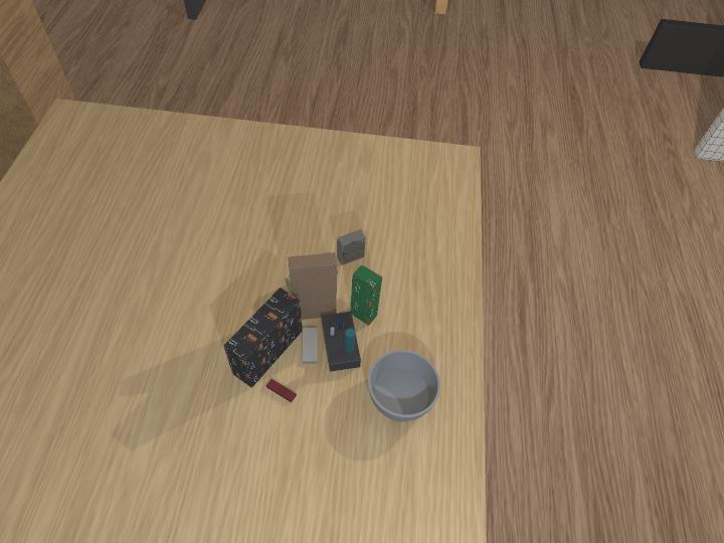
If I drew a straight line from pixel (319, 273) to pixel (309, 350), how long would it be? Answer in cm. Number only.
17
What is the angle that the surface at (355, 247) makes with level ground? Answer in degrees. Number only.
90
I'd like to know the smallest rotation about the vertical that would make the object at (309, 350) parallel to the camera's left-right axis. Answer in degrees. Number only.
87
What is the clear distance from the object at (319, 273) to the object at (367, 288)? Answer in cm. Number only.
3
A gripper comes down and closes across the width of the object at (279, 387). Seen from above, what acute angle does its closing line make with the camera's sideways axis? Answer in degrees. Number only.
63
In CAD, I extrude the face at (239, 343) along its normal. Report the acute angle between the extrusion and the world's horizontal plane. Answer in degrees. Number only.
90
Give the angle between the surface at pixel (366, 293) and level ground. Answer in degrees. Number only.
90
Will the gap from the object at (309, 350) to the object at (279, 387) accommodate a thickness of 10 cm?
No
